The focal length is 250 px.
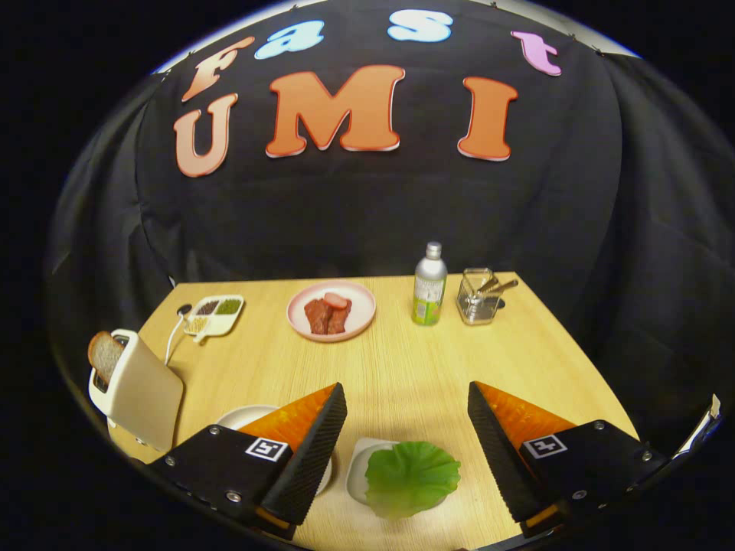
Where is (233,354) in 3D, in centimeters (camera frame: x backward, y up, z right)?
(-45.3, -18.3, -29.1)

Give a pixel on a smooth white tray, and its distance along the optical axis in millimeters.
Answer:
(359, 467), 239 millimeters

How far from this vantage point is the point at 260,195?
25.06 inches

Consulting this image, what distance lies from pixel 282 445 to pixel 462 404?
13.66 inches

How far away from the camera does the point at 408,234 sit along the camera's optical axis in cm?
66.8

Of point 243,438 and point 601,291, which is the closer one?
point 243,438

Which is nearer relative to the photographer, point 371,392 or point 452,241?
point 371,392

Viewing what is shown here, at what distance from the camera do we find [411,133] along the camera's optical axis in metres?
0.516

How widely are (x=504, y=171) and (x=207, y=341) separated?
2.896 feet

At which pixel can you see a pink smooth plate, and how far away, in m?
[363,322], 0.525 m

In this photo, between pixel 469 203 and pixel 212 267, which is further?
pixel 212 267

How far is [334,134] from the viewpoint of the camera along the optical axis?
20.63 inches

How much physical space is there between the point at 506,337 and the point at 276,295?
1.932ft

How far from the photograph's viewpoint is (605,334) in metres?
0.515

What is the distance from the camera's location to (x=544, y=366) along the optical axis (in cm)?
35.5

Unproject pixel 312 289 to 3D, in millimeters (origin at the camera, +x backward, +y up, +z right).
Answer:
(-641, -41, -143)

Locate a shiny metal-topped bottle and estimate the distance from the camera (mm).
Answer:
(429,285), 460 mm

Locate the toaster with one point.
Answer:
(142, 389)

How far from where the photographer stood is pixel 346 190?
612 mm

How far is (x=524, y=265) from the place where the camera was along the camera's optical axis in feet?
2.225

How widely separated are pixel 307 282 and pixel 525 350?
0.596 m

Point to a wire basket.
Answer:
(478, 306)
